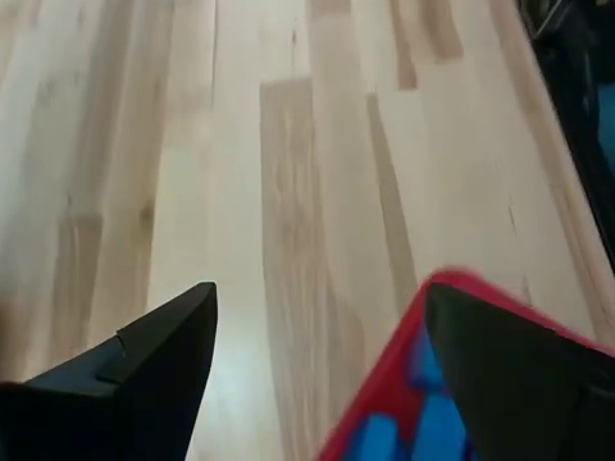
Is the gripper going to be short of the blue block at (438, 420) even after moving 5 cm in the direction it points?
Yep
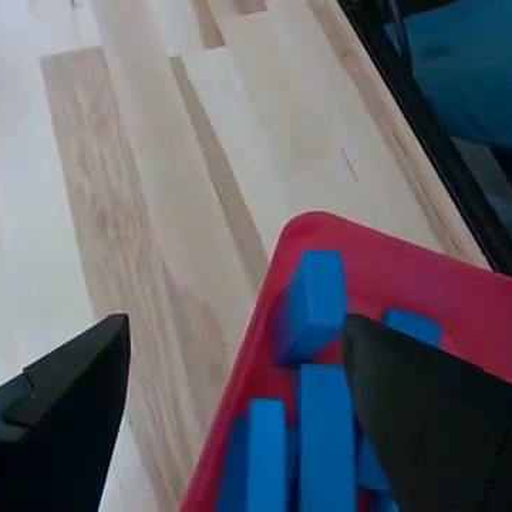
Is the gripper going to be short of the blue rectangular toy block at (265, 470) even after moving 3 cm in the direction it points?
Yep
